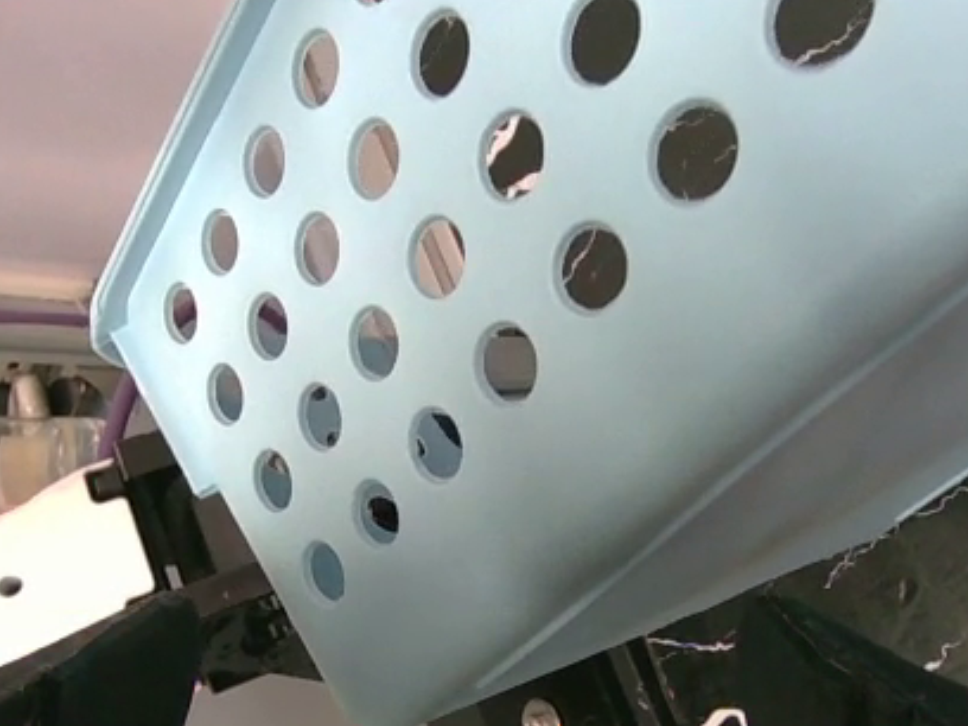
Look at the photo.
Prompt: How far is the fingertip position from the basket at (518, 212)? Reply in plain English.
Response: From the end effector fingertips to the basket at (518, 212) it is 70 mm.

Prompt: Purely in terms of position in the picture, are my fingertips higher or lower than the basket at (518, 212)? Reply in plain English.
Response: In the picture, the fingertips appear lower than the basket at (518, 212).

